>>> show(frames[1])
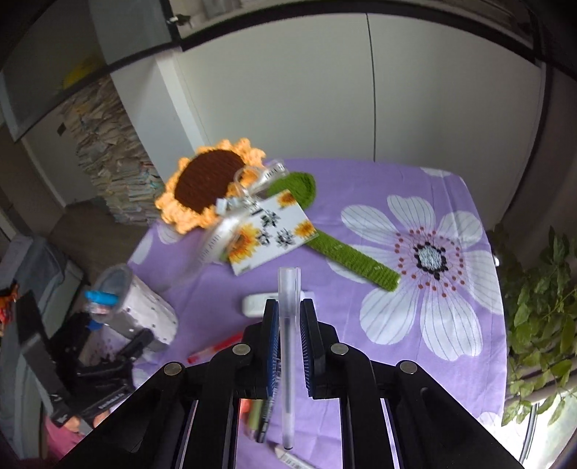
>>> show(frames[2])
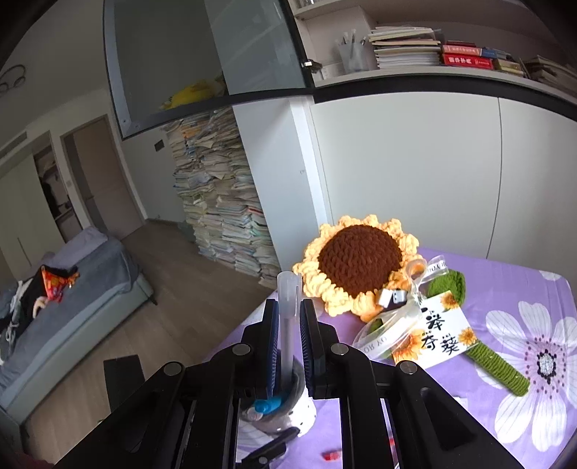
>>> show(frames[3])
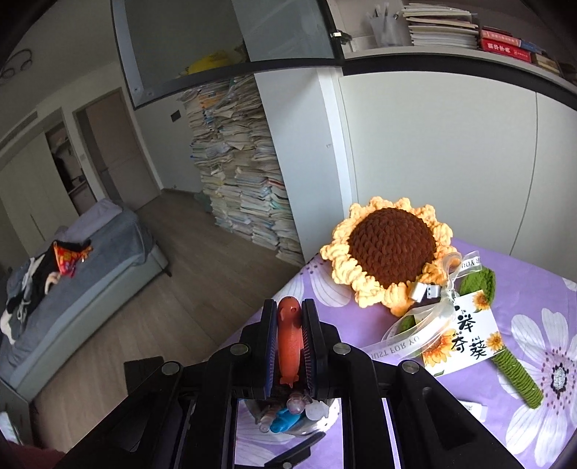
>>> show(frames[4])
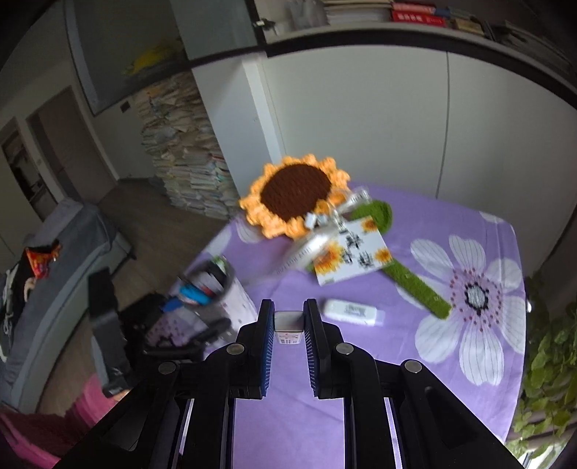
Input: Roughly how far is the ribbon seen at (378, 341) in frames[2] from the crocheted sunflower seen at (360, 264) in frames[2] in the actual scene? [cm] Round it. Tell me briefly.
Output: Looks like 12 cm.
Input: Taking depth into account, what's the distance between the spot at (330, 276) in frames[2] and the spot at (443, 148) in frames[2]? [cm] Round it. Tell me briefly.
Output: Best guess: 43 cm.
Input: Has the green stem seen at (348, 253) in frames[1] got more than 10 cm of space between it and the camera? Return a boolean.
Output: True
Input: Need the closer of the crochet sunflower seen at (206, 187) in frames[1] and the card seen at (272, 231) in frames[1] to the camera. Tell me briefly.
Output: The card.
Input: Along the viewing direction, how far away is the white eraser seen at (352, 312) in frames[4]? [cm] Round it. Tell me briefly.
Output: About 26 cm.
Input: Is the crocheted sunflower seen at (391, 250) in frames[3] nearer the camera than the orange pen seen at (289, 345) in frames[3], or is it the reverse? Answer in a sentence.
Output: The closer one is the orange pen.
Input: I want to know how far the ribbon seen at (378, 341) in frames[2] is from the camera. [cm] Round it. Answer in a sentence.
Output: I'd say 21 cm.
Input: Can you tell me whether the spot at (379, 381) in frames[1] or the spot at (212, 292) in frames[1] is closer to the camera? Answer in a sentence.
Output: The spot at (379, 381) in frames[1] is in front.
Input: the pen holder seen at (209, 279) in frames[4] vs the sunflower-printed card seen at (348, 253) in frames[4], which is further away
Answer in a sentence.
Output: The sunflower-printed card is farther.
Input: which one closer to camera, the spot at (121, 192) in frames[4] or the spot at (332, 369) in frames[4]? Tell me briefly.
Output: The spot at (332, 369) in frames[4], it seems.
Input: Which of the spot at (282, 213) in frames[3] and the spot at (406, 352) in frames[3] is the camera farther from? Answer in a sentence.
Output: The spot at (282, 213) in frames[3] is farther.
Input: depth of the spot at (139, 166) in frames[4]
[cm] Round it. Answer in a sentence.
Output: I'd say 224 cm.
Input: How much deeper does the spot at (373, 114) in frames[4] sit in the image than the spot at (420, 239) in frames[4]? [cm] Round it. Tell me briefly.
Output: Estimated 19 cm.
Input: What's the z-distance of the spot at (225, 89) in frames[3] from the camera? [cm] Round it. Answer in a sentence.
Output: The camera is 106 cm from the spot at (225, 89) in frames[3].
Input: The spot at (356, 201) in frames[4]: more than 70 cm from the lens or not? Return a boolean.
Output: False
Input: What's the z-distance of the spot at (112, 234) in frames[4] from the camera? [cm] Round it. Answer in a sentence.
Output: Its depth is about 111 cm.
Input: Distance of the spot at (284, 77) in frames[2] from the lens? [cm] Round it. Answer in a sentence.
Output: The spot at (284, 77) in frames[2] sits about 49 cm away.
